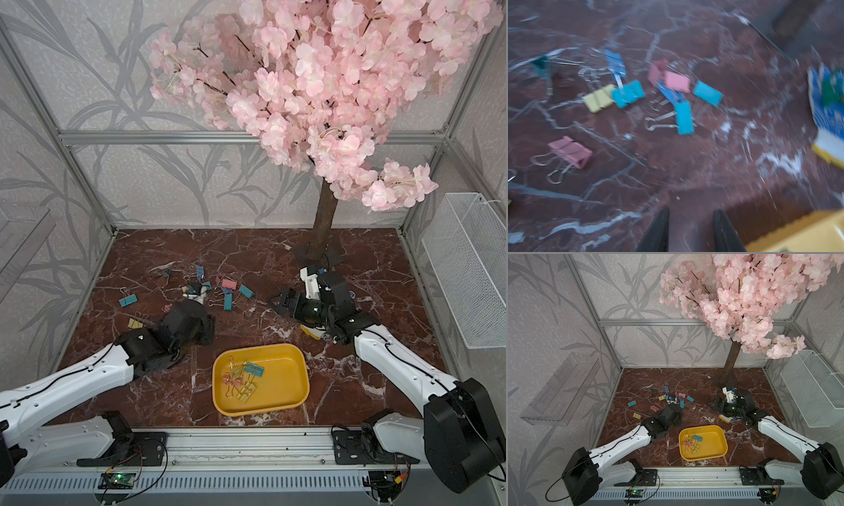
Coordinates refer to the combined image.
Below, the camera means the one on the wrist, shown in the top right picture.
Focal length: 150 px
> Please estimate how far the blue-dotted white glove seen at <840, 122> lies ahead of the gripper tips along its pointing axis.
21.6 centimetres
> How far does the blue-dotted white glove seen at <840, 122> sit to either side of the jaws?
right 30.3 centimetres
